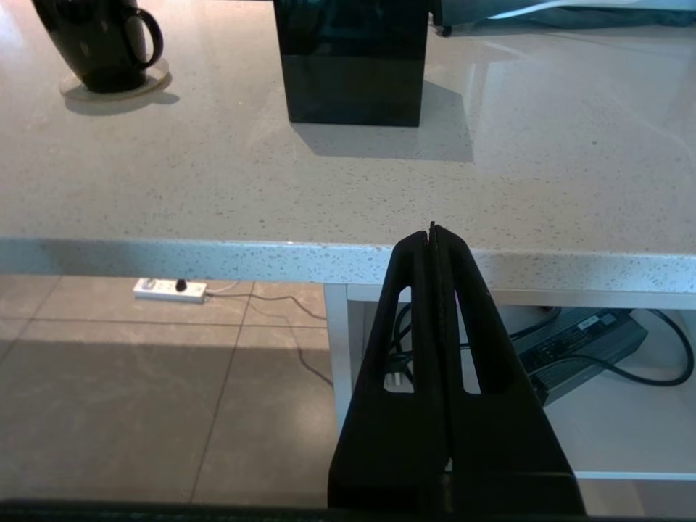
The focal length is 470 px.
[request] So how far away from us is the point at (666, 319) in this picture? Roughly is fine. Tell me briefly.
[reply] 783 mm from the camera.
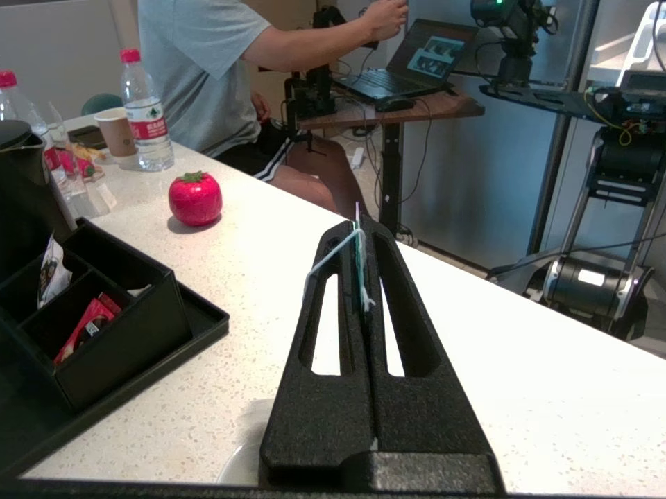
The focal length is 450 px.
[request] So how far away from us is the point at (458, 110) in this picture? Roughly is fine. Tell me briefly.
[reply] 1215 mm from the camera.
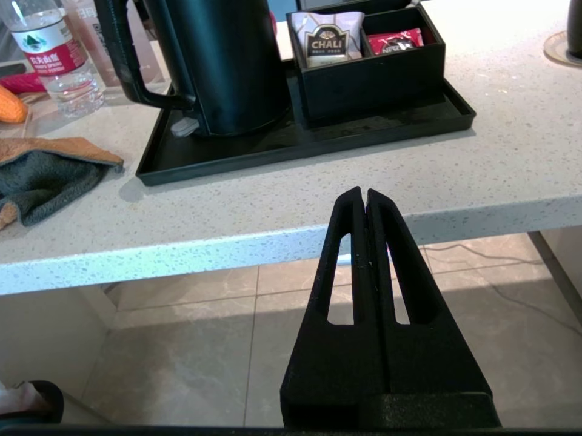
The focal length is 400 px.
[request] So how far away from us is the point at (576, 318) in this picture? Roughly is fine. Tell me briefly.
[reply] 1088 mm from the camera.
